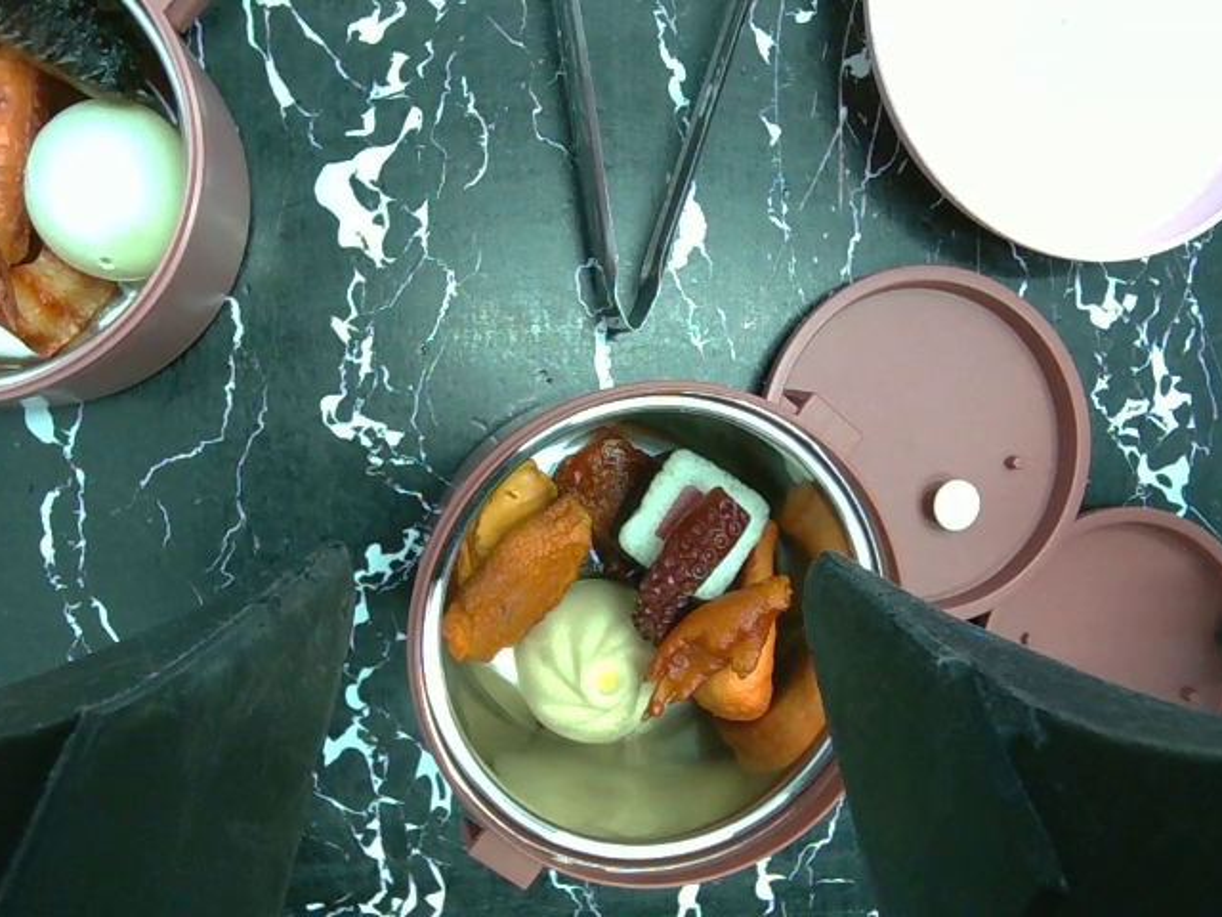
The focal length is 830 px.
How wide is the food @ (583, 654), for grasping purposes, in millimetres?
47 mm

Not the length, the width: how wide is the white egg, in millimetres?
44 mm

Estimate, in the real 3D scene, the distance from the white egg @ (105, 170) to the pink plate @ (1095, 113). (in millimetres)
370 mm

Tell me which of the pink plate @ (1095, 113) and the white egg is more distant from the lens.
the pink plate

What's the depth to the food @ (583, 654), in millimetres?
284 mm

